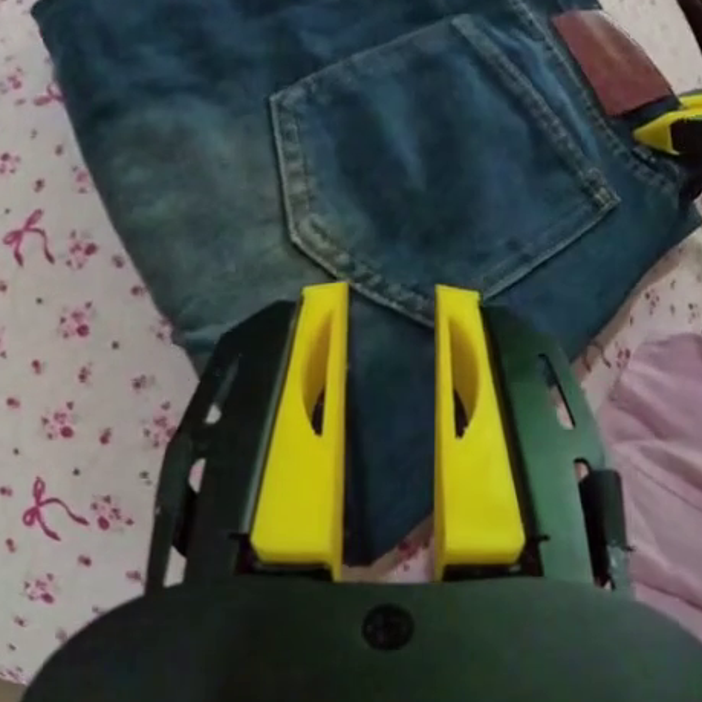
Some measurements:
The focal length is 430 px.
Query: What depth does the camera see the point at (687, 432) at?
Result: 20.4 centimetres
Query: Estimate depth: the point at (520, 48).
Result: 22.2 centimetres
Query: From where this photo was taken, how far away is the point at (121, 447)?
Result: 19.2 centimetres
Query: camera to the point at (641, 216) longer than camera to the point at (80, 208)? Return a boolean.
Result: true
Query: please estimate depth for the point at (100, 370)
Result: 19.2 centimetres
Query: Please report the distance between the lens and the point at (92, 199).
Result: 19.6 centimetres
